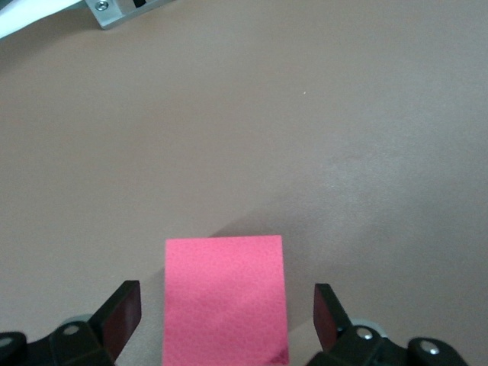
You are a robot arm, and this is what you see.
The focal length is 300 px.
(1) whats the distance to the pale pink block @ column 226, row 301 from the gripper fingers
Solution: 2.8 cm.
